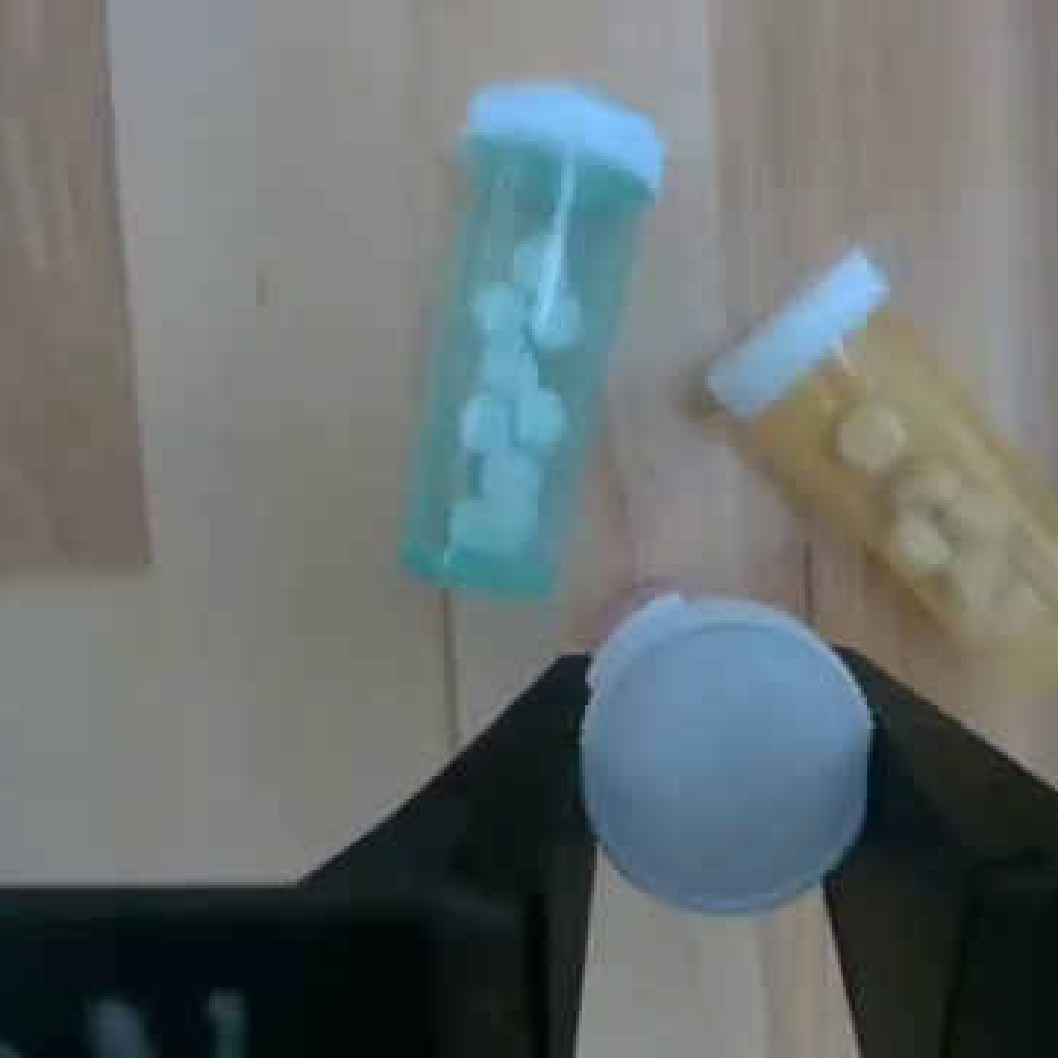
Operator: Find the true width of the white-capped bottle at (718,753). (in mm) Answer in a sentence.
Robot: Side to side, the width of the white-capped bottle at (718,753) is about 25 mm.
